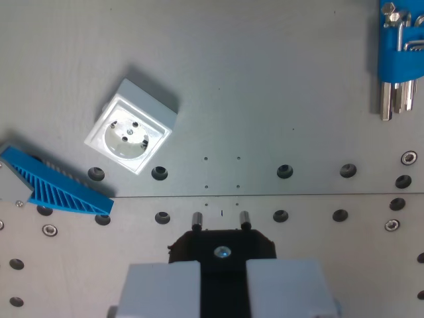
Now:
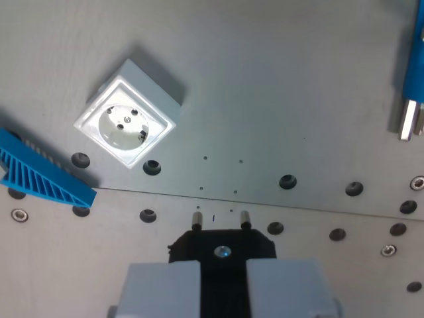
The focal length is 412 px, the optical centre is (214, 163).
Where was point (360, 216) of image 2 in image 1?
[359, 196]
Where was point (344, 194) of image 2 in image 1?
[340, 176]
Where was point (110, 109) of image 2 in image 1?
[113, 124]
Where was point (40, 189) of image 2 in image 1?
[64, 203]
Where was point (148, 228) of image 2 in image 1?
[163, 229]
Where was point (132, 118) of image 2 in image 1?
[134, 130]
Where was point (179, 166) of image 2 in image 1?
[183, 169]
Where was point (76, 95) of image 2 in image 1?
[85, 116]
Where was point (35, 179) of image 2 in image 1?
[58, 194]
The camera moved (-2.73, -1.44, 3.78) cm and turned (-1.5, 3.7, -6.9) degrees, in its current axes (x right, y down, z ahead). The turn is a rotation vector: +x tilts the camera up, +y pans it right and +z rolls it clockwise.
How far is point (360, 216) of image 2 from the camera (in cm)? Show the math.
Same point in image 1: (359, 196)
Lens distortion: small
With the camera's turn undone = (359, 196) rotated by (1.5, -3.7, 6.9) degrees = (325, 200)
Disparity in x = 325 - 360 = -35 px
Pixels from centre = 325 - 214 = 111 px
Depth = (focal length · move right - pixels from centre · move ahead) / disparity = (412 · (-2.73) - 111 · 3.78) / (-35) = (-1124.76 - 419.58) / (-35) = -1544.34 / (-35) = 44.1 cm
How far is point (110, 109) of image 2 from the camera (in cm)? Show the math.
Same point in image 1: (113, 124)
Lens distortion: small
With the camera's turn undone = (113, 124) rotated by (1.5, -3.7, 6.9) degrees = (90, 99)
Disparity in x = 90 - 110 = -20 px
Pixels from centre = 90 - 214 = -124 px
Depth = (focal length · move right - pixels from centre · move ahead) / disparity = (412 · (-2.73) - (-124) · 3.78) / (-20) = (-1124.76 - (-468.72)) / (-20) = -656.04 / (-20) = 32.8 cm
